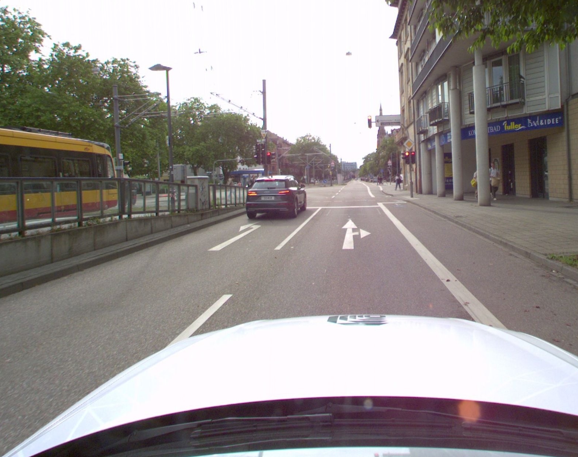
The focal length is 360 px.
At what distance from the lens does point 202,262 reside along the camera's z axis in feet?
23.8

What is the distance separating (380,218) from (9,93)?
155ft

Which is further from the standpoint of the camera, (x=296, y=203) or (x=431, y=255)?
(x=296, y=203)

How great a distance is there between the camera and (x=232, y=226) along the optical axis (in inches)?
479

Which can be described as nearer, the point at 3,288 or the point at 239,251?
the point at 3,288

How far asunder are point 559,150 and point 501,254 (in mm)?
11087

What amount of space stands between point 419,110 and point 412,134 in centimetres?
275

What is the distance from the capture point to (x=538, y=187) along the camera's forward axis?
52.9 ft

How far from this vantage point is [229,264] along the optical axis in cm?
689

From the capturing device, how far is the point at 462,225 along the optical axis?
32.4ft

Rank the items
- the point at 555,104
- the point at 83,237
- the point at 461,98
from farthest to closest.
the point at 461,98, the point at 555,104, the point at 83,237

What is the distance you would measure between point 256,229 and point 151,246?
10.3ft

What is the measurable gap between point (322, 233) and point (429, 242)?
3054mm

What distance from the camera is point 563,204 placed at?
1187 centimetres

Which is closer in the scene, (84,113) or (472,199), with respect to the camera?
(472,199)

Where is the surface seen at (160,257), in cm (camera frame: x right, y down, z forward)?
(-244, 53, 776)

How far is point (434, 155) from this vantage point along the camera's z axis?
2418 cm

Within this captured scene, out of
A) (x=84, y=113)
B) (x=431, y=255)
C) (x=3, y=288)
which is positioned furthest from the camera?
(x=84, y=113)

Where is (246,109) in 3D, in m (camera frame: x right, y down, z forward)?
(-2.75, -7.97, 24.17)

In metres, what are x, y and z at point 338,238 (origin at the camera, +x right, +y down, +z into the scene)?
(1.32, 0.23, 9.10)

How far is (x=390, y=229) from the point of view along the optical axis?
10.1 meters

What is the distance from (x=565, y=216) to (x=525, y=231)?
9.64 ft

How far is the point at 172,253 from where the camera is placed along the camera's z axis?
8282 mm
